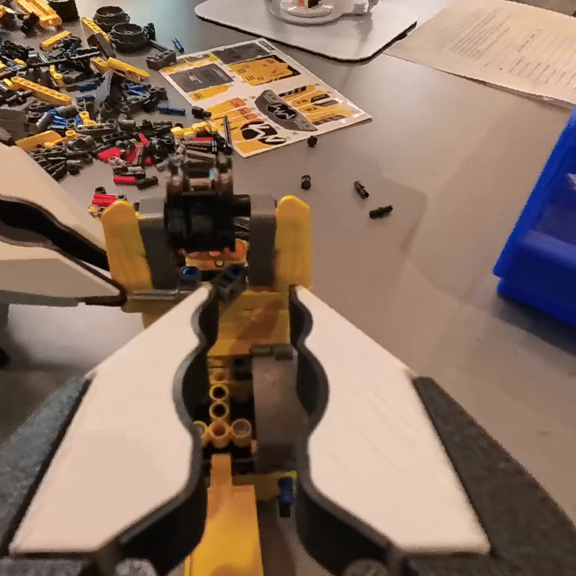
Let me know the depth of the yellow-and-grey brick-built model at [234, 378]. Report lengths in m. 0.167
What depth does the camera see the spot at pixel [108, 454] at in m? 0.072
How far into the scene is the spot at pixel [509, 13], counting from the camera in m? 0.587
